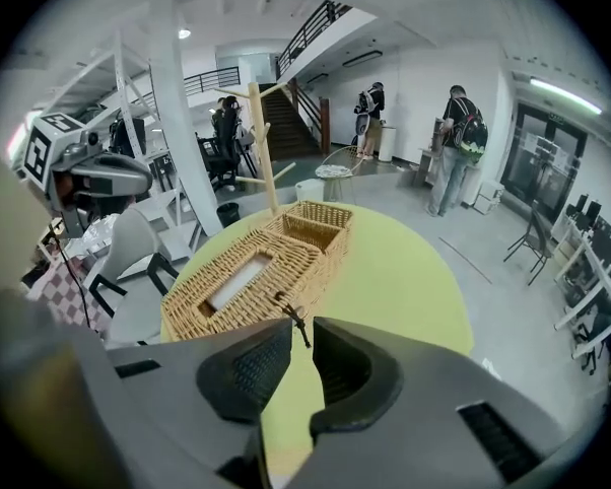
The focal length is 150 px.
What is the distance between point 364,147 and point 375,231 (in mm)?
3455

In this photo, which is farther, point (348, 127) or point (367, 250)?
point (348, 127)

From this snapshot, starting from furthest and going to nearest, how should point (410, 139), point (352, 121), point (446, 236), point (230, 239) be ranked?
point (352, 121), point (410, 139), point (446, 236), point (230, 239)

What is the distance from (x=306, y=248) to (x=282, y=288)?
0.205ft

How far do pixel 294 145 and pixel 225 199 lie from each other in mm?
2557

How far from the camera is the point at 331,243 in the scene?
0.210m

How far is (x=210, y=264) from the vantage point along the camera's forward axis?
0.186 m

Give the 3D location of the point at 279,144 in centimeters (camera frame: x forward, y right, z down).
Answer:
(319.0, -60.9, -235.2)

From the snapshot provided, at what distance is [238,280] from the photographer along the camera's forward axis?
0.576ft

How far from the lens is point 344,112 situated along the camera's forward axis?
11.619 feet

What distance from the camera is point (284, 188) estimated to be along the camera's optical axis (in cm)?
180.1

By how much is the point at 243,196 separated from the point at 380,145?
294.4cm

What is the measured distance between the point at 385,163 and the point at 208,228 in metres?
3.192

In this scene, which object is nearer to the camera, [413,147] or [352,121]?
[413,147]

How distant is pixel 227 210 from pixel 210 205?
0.237 metres

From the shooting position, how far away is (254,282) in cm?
16.2

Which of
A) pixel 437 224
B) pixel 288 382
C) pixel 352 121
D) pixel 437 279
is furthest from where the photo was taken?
pixel 352 121

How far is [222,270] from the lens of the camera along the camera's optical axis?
0.579 feet

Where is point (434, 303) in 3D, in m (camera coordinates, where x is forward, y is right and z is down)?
(0.217, 0.232, 0.107)

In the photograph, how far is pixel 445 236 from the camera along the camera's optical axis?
1391 millimetres

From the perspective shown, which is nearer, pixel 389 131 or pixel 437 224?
pixel 437 224

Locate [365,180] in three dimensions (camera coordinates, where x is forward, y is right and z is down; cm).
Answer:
(208.2, 89.6, -95.6)

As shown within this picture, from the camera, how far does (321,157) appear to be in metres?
3.032
